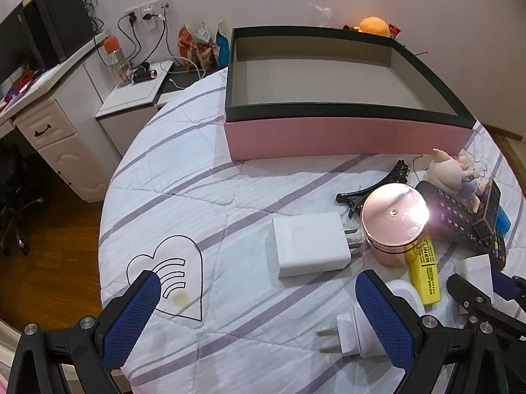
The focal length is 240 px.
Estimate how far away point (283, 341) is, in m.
0.134
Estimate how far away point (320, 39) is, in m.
0.304
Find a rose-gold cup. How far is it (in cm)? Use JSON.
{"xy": [394, 213], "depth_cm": 12.8}
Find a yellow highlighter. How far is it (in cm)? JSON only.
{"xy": [421, 263], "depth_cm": 14.5}
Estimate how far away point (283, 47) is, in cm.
31.6
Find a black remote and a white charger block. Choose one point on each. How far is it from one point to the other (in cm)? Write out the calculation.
Black remote: pixel (451, 219), depth ≈ 14.6 cm
White charger block: pixel (311, 243), depth ≈ 15.0 cm
Difference across the image ≈ 12.7 cm
Depth difference = 15.0 - 14.6 = 0.4 cm
Total distance = √(difference across the image² + depth difference²) = √(12.7² + 0.4²) = 12.7 cm
